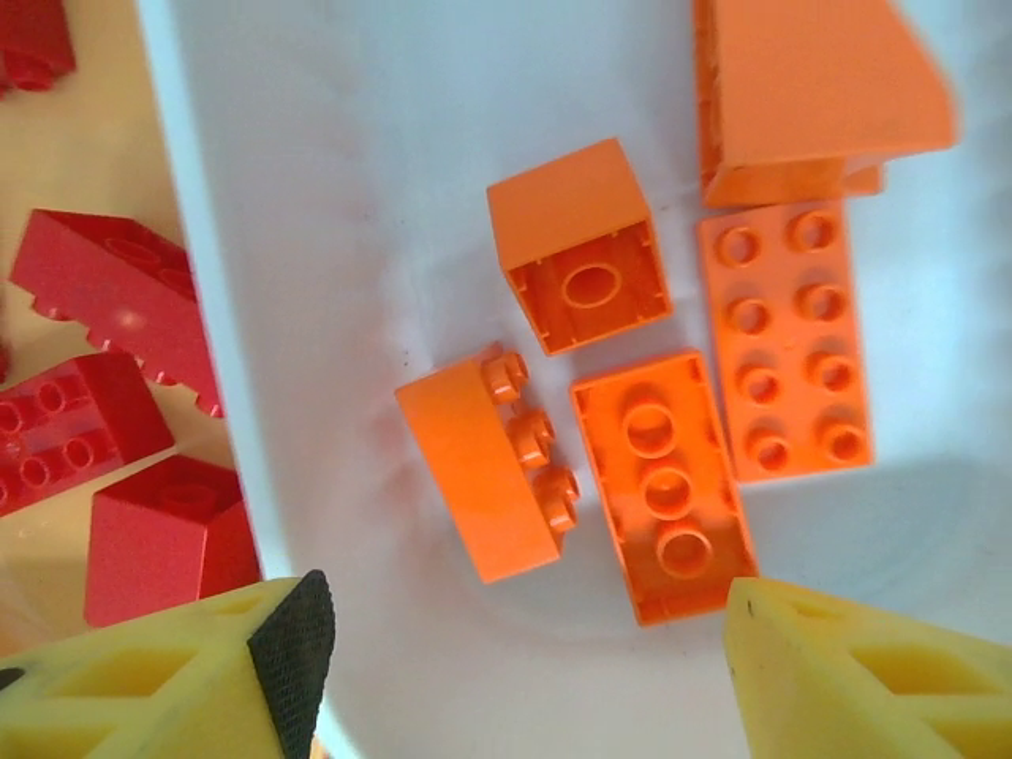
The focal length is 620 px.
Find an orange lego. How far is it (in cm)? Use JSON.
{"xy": [581, 268], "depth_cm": 12.8}
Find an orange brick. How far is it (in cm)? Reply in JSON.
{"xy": [778, 260], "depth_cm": 13.4}
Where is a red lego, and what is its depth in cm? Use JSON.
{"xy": [103, 272], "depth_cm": 14.0}
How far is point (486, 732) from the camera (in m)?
0.137
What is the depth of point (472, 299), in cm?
15.6
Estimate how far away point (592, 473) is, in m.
0.145
